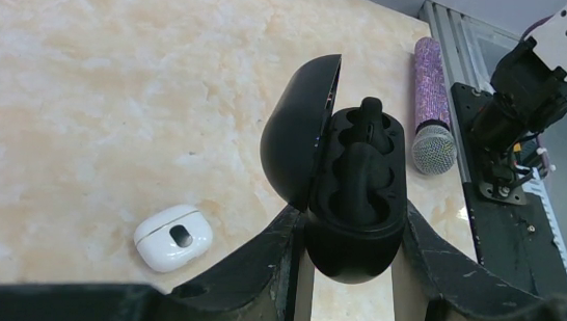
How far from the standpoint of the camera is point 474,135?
54.3 cm

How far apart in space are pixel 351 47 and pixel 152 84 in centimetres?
27.5

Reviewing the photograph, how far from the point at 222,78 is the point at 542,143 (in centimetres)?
45.0

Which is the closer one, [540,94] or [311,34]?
[540,94]

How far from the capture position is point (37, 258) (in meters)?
0.342

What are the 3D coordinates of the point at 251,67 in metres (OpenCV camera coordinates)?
(-0.034, -0.107, 0.524)

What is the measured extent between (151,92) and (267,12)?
8.50 inches

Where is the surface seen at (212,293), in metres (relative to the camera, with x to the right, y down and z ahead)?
(-0.011, 0.021, 0.074)

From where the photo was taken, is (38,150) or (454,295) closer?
(454,295)

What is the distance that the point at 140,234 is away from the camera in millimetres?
352

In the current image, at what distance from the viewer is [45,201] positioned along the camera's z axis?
36.8 centimetres

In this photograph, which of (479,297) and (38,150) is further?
(38,150)

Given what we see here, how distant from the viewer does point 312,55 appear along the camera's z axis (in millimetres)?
569

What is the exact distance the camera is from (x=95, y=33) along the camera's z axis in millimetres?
484

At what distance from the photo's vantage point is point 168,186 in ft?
1.324

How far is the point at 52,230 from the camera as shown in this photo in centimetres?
35.7

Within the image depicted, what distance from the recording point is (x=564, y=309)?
0.100 feet

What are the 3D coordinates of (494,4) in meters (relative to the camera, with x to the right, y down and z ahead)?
(0.378, -0.280, 0.750)

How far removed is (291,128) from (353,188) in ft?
0.066

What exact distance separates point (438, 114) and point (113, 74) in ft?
1.143

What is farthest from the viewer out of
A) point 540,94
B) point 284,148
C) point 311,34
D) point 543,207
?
point 311,34

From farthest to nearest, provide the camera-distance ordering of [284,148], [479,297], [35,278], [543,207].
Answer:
[543,207] > [35,278] > [284,148] > [479,297]

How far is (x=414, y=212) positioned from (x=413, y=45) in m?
0.595
